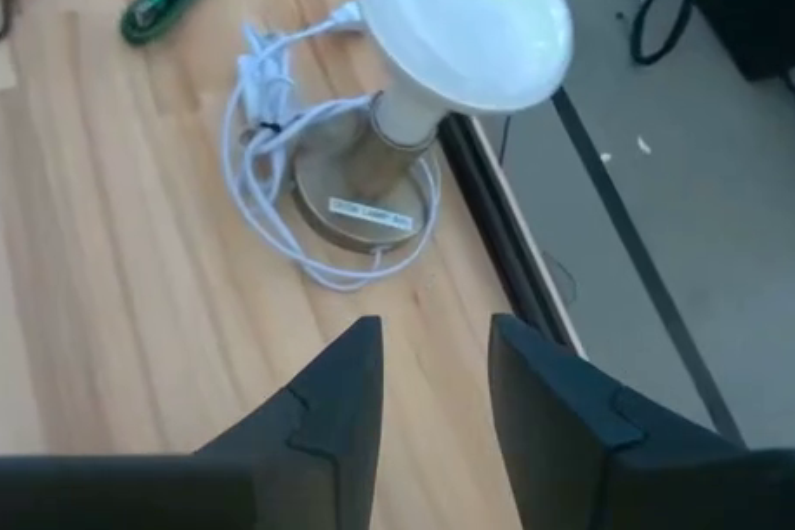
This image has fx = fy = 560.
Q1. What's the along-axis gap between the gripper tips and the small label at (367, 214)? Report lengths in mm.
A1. 235mm.

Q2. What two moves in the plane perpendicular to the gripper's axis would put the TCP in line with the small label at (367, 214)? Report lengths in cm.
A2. Left: 2.3cm, down: 5.1cm.

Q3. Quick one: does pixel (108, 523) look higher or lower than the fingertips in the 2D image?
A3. Lower.

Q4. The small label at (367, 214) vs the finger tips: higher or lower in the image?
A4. Higher.

